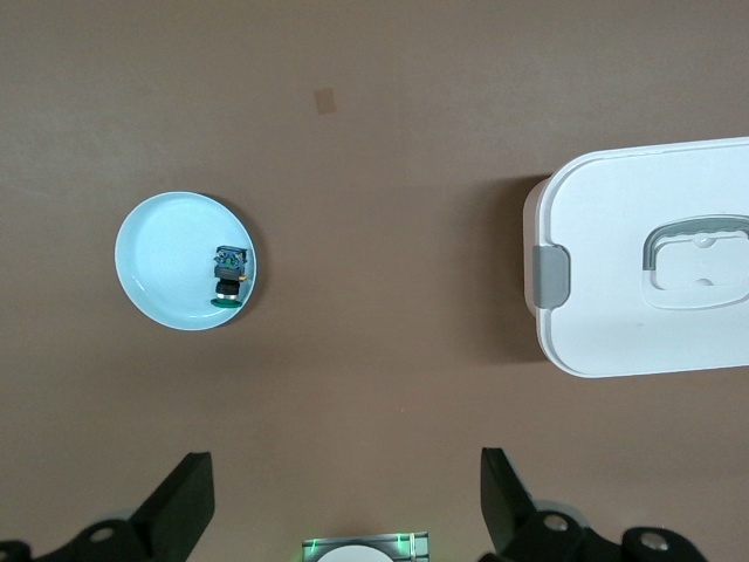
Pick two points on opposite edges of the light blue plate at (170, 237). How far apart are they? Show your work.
Physical size ~ 18.4 cm
Edge pixels: (185, 192), (185, 329)
Apparent size = 329 - 192 = 137 px
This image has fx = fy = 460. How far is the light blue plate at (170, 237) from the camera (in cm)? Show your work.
Depth = focal length * physical size / apparent size = 460 * 18.4 / 137 = 61.8 cm
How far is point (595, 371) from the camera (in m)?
0.488
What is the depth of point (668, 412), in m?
0.663
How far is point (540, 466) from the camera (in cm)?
68.3
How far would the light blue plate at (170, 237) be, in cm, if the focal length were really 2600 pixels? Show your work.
Depth = focal length * physical size / apparent size = 2600 * 18.4 / 137 = 349.2 cm
